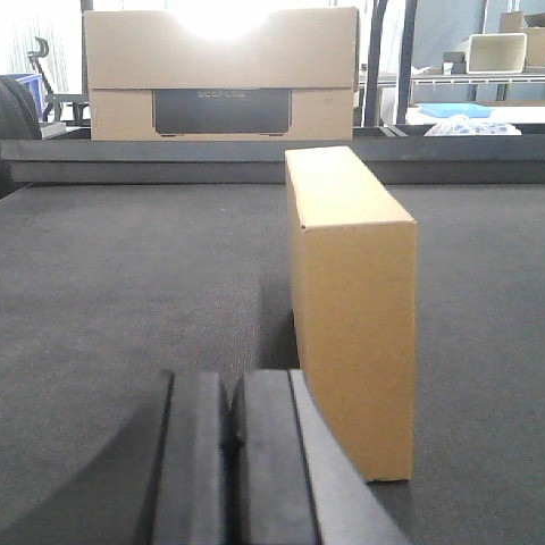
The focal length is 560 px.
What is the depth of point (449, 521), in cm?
28.8
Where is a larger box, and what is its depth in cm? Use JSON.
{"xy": [223, 74], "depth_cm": 98.5}
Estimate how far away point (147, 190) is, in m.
1.000
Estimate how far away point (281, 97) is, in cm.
99.2
